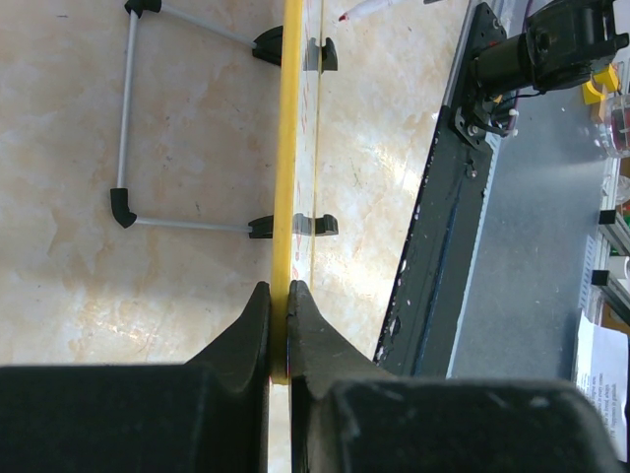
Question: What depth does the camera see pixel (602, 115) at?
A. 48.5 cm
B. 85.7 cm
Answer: B

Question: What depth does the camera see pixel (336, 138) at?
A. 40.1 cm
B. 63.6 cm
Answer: A

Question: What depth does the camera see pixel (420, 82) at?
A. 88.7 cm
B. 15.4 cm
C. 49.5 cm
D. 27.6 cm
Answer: C

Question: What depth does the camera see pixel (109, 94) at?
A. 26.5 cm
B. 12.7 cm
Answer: A

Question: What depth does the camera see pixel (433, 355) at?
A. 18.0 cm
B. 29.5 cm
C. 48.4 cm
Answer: C

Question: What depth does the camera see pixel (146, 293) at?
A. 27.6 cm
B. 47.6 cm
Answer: A

